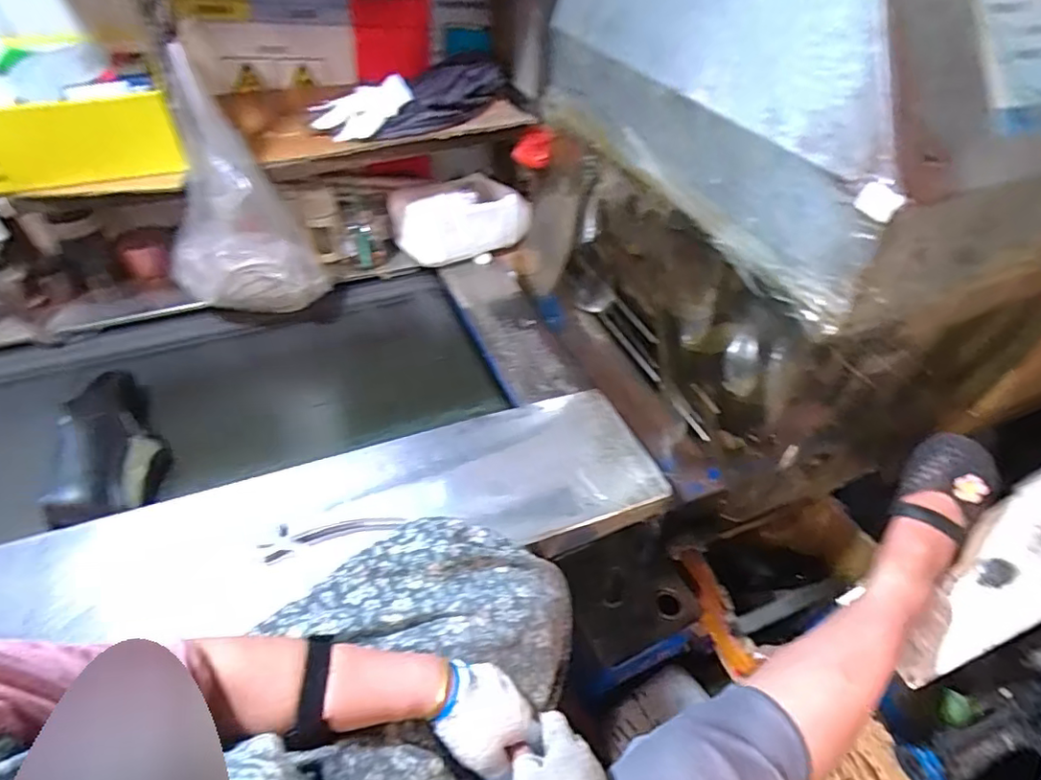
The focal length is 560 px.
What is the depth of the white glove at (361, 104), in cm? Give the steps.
Opposite edges: (313, 129), (409, 86)
Physical span ≈ 18.3 cm
Span in pixels = √((409 - 313)² + (129 - 86)²) = 105 px
Depth = focal length · physical span / span in pixels = 560 · 18.3 / 105 = 97.6 cm
